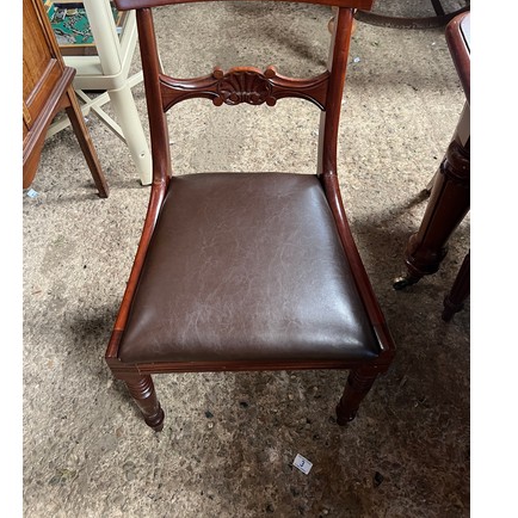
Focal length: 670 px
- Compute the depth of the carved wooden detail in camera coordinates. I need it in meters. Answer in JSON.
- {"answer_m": 1.22}
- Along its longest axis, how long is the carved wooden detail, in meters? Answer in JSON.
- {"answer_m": 0.30}
